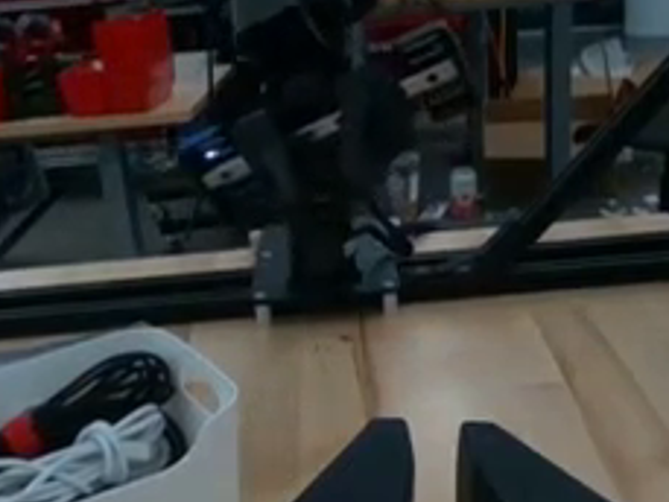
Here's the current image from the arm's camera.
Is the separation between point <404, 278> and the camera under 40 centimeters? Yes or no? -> No
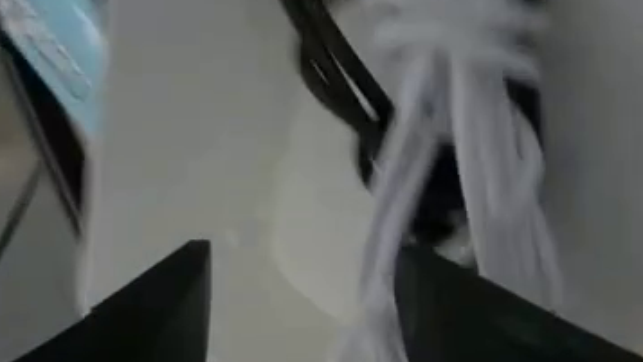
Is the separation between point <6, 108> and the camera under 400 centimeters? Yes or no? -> Yes
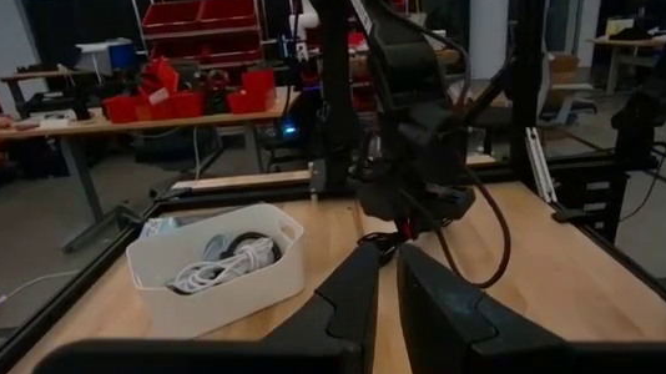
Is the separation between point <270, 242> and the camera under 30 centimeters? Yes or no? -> No
